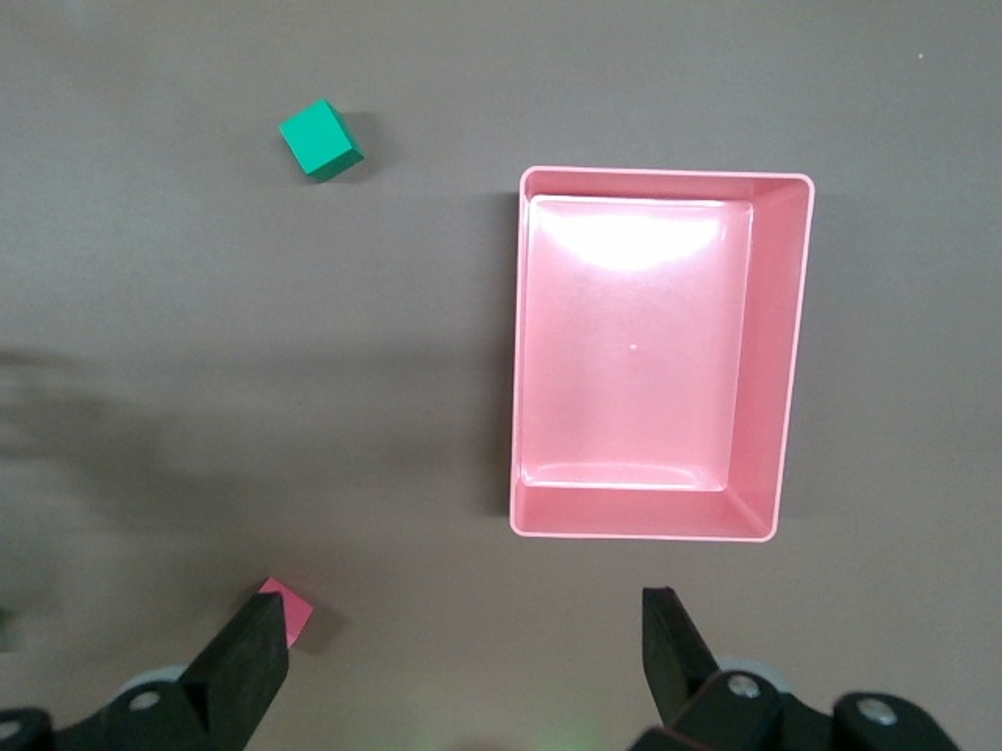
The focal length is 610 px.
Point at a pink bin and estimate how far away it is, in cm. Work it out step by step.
Pixel: (663, 277)
Opposite edges: (656, 536), (667, 170)
Apparent size = sqrt((667 - 656)^2 + (536 - 170)^2) = 366 px
Physical size ≈ 32.5 cm
Distance = focal length * physical size / apparent size = 610 * 32.5 / 366 = 54.2 cm
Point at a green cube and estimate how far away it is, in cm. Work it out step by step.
Pixel: (318, 136)
Opposite edges: (297, 157), (344, 127)
Apparent size = sqrt((344 - 297)^2 + (157 - 127)^2) = 56 px
Physical size ≈ 5.1 cm
Distance = focal length * physical size / apparent size = 610 * 5.1 / 56 = 55.6 cm
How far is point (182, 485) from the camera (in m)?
0.650
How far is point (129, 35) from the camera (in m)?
0.566
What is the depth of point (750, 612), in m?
0.666
